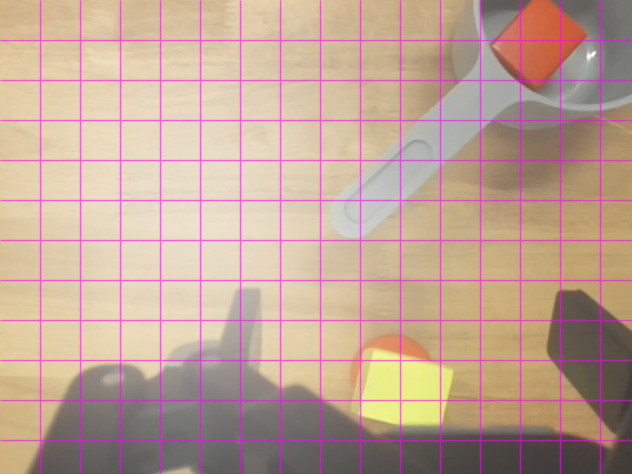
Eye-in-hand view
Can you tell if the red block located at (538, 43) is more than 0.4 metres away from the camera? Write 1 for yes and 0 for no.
0
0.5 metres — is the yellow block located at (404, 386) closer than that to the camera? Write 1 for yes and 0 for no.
1
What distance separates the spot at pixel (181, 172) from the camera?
Roughly 0.262 metres
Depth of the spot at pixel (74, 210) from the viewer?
Roughly 0.260 metres
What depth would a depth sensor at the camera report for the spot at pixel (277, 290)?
Roughly 0.260 metres
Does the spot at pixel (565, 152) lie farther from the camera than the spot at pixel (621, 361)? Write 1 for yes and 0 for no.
1
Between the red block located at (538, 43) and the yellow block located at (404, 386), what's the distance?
Roughly 0.152 metres
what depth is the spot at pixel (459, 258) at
Roughly 0.263 metres
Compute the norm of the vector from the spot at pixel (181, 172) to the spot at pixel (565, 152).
Roughly 0.186 metres
